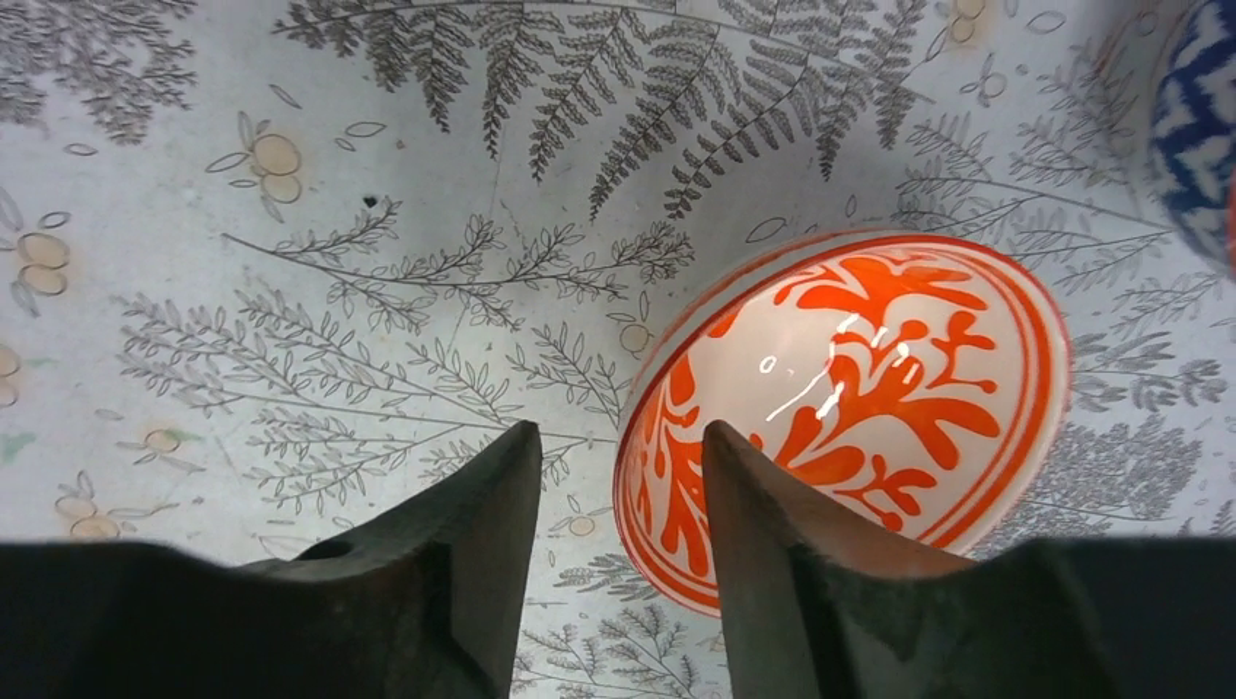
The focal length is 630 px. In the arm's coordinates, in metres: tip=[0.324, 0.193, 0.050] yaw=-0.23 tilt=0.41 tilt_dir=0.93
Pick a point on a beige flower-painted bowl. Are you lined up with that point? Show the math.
Beige flower-painted bowl: pixel (873, 348)
Spot straight below the gripper: (620, 434)
Gap right in the image ≈ 0.081 m
Gap up in the image ≈ 0.000 m
Image right, in the arm's axes = (cos(yaw), sin(yaw)) = (cos(-0.23), sin(-0.23)) = (0.974, -0.228)
Image up, in the arm's axes = (-sin(yaw), cos(yaw)) = (0.228, 0.974)
Move = gap right × image right + gap up × image up = 0.081 × (0.974, -0.228) + 0.000 × (0.228, 0.974) = (0.079, -0.018) m
Goal = tip + move = (0.324, 0.193) + (0.079, -0.018) = (0.403, 0.175) m
Length of the move = √(0.079² + (-0.018)²) = 0.081 m
Lined up (within 0.02 m)? 0.081 ≥ 0.02, so no
